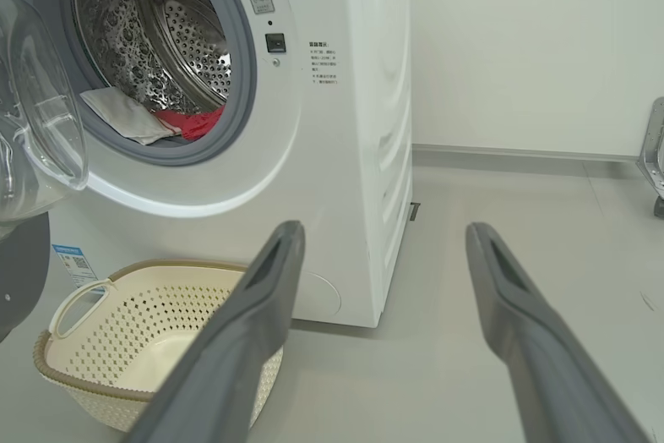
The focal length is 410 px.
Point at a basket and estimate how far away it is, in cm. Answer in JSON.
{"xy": [160, 300], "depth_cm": 65.9}
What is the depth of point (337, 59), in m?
0.440
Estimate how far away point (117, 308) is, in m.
0.617
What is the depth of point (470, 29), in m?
0.925
